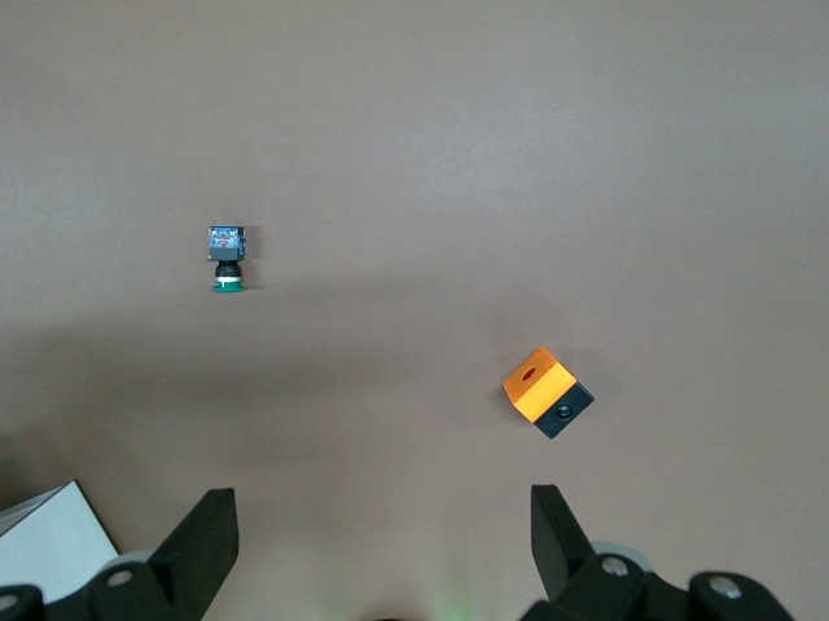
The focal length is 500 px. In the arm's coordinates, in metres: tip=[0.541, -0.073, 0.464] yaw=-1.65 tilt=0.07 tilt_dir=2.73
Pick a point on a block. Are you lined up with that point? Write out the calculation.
Block: pixel (542, 388)
Where the gripper would land: (413, 291)
Error right in the picture ≈ 0.148 m
Error up in the picture ≈ -0.104 m
Picture right, in the arm's axes = (cos(yaw), sin(yaw)) = (cos(-1.65), sin(-1.65)) = (-0.079, -0.997)
Picture up, in the arm's axes = (-sin(yaw), cos(yaw)) = (0.997, -0.079)
Move = error right · picture right + error up · picture up = 0.148 · (-0.079, -0.997) + (-0.104) · (0.997, -0.079) = (-0.115, -0.139) m
New position = tip + move = (0.541, -0.073) + (-0.115, -0.139) = (0.426, -0.212) m
Distance to move = √((-0.115)² + (-0.139)²) = 0.180 m
Lined up (within 0.02 m)? 0.180 ≥ 0.02, so no
